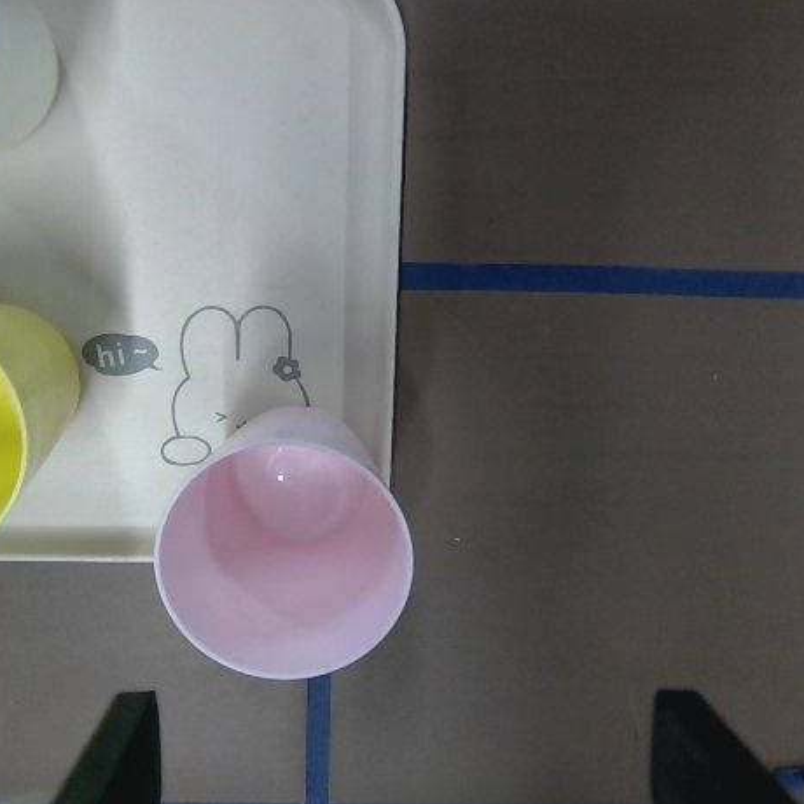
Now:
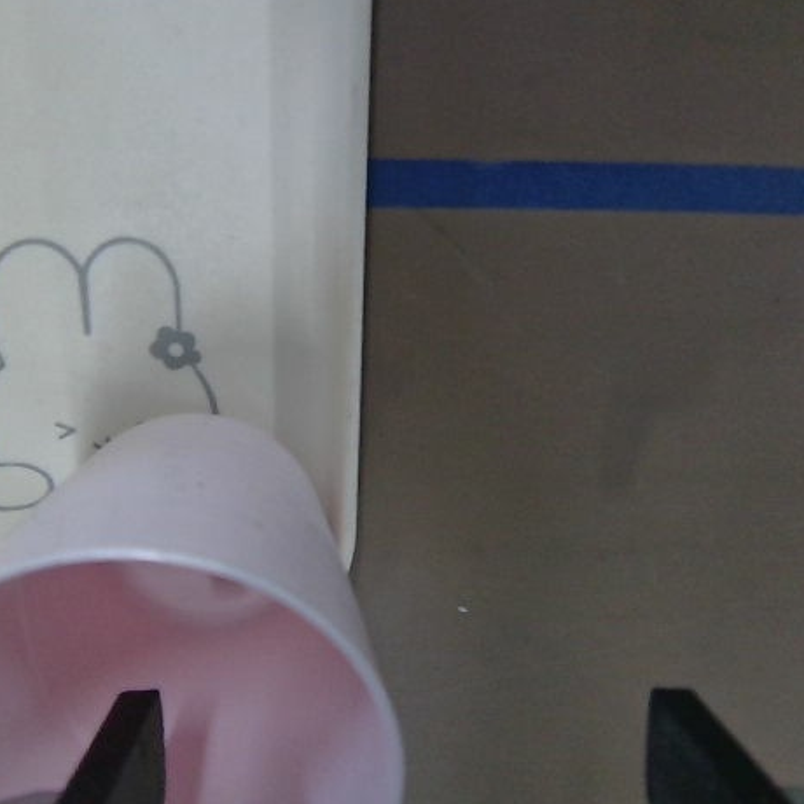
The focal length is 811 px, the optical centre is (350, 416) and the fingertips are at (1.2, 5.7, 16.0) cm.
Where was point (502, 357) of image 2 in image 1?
[477, 378]
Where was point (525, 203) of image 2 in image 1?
[490, 288]
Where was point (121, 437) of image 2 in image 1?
[253, 420]
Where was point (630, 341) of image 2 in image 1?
[554, 368]
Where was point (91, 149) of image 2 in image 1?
[247, 257]
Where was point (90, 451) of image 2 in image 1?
[233, 430]
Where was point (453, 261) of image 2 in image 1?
[448, 321]
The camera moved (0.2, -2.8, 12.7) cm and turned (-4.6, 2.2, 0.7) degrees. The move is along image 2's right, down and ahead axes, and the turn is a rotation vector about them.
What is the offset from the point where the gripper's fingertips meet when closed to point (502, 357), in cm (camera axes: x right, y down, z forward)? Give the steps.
In image 1: (477, 378)
Lens distortion: small
Corrected for the turn = (477, 378) rotated by (4.6, -2.2, -0.7) degrees = (445, 311)
Parallax in x = 445 − 502 = -57 px
Pixels from centre = 445 − 350 = 95 px
Depth = (focal length × move right − pixels from centre × move ahead) ÷ parallax = (811 × 0.2 − 95 × 12.7) ÷ (-57) = (162.2 − 1206.5) ÷ (-57) = -1044.3 ÷ (-57) = 18.3 cm
Right of the camera = (x − centre x) × depth ÷ focal length = (502 − 350) × 18.3 ÷ 811 = 3.4 cm
Down from the camera = (y − centre y) × depth ÷ focal length = (357 − 416) × 18.3 ÷ 811 = -1.3 cm
Offset = (right, down, depth) − fingertips = (3.4, -1.3, 18.3) − (1.2, 5.7, 16.0) = (2.2, -7.0, 2.3) cm
Between the fingers? no
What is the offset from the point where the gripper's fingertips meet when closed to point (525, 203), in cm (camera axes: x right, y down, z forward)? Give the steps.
In image 1: (490, 288)
Lens distortion: small
Corrected for the turn = (490, 288) rotated by (4.6, -2.2, -0.7) degrees = (458, 220)
Parallax in x = 458 − 525 = -67 px
Pixels from centre = 458 − 350 = 108 px
Depth = (focal length × move right − pixels from centre × move ahead) ÷ parallax = (811 × 0.2 − 108 × 12.7) ÷ (-67) = (162.2 − 1371.6) ÷ (-67) = -1209.4 ÷ (-67) = 18.1 cm
Right of the camera = (x − centre x) × depth ÷ focal length = (525 − 350) × 18.1 ÷ 811 = 3.9 cm
Down from the camera = (y − centre y) × depth ÷ focal length = (203 − 416) × 18.1 ÷ 811 = -4.8 cm
Offset = (right, down, depth) − fingertips = (3.9, -4.8, 18.1) − (1.2, 5.7, 16.0) = (2.7, -10.5, 2.1) cm
Between the fingers? no
